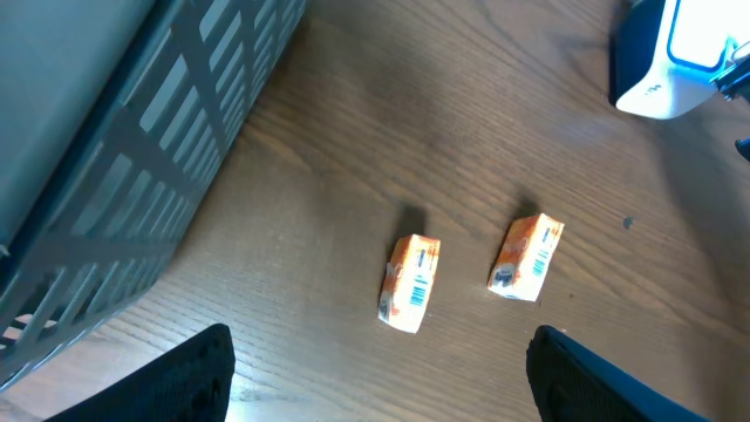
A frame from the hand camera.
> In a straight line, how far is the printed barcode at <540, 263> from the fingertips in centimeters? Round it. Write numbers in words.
twenty-seven centimetres
